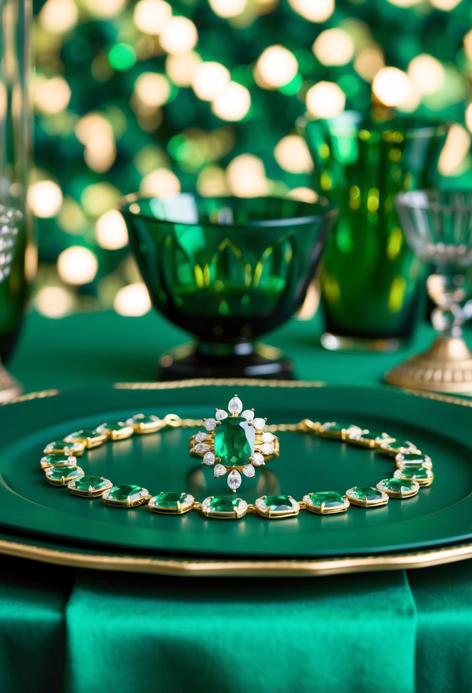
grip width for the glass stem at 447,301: 18 mm
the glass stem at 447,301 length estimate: 38 mm
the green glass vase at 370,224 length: 135 mm
